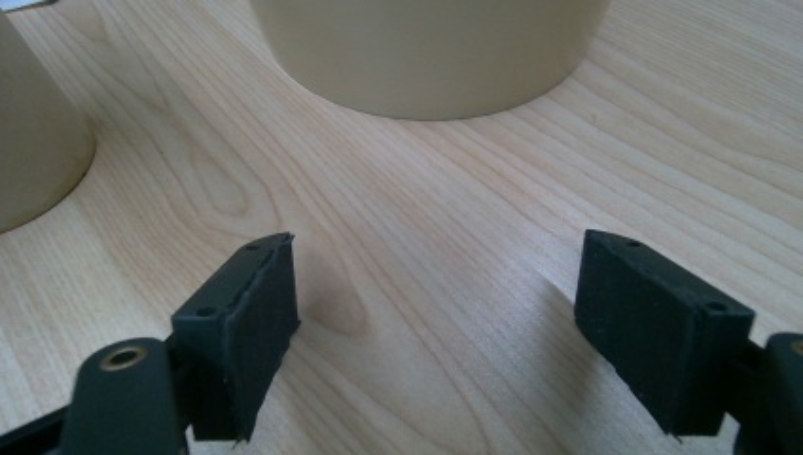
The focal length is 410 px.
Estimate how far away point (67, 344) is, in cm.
10.1
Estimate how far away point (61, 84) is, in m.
0.147
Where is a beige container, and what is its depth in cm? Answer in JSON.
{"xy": [408, 59], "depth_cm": 11.8}
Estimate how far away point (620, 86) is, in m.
0.145
